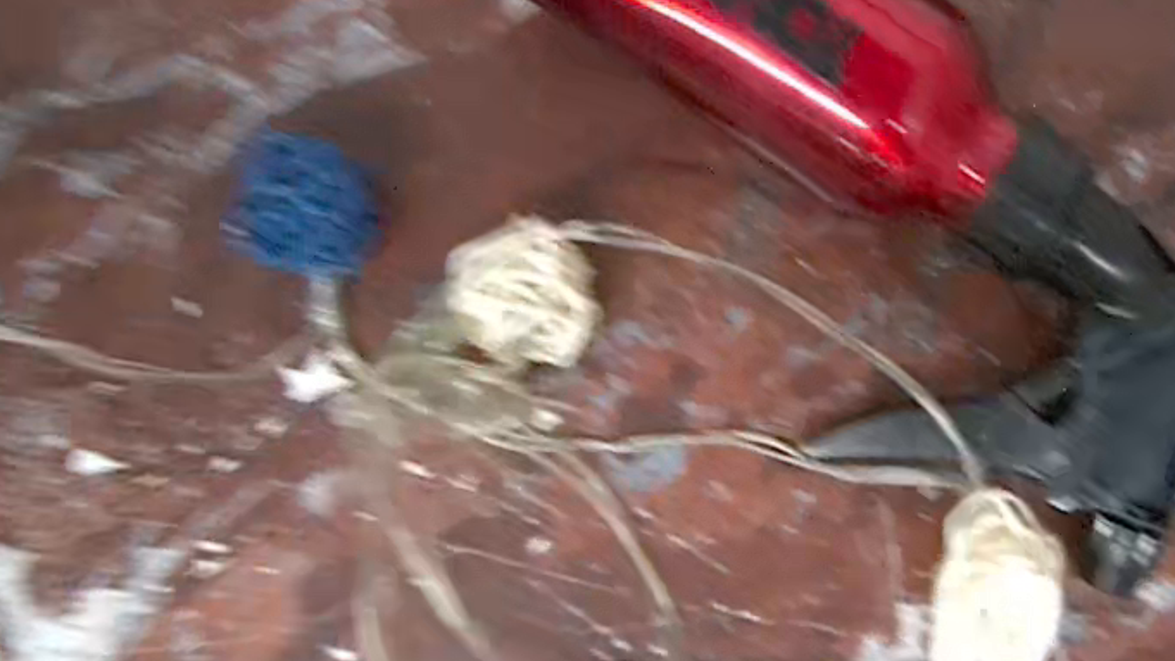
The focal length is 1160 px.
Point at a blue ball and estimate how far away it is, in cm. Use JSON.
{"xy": [301, 220], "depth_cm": 23.9}
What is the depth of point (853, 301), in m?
0.261
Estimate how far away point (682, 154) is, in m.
0.267
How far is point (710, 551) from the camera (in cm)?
25.1
